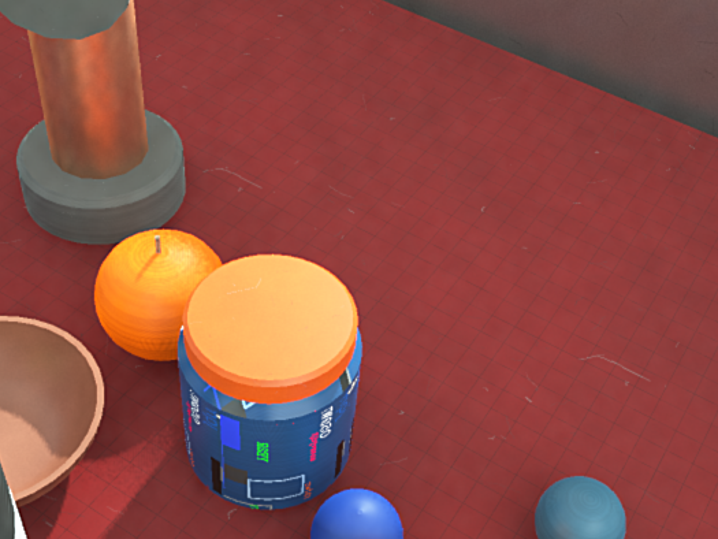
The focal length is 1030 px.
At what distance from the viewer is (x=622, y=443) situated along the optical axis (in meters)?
0.509

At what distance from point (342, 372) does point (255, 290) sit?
0.167 feet

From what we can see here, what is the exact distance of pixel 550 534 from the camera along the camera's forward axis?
0.442 m

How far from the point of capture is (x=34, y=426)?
1.601ft

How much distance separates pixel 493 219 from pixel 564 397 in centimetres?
13.2

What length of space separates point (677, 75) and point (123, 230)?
0.379 metres

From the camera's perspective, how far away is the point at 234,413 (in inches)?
16.31

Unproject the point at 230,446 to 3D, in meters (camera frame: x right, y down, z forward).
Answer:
(-0.054, 0.074, 0.432)

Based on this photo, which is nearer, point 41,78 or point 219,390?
point 219,390

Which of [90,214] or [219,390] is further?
[90,214]

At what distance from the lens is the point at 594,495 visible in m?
0.441

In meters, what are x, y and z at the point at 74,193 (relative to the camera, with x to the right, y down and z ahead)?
(-0.152, -0.041, 0.554)

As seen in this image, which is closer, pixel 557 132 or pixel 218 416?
pixel 218 416

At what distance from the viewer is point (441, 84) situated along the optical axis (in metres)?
0.703

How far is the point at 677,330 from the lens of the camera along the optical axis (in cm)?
56.4

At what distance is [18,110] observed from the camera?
652 mm

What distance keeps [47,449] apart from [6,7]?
203 mm
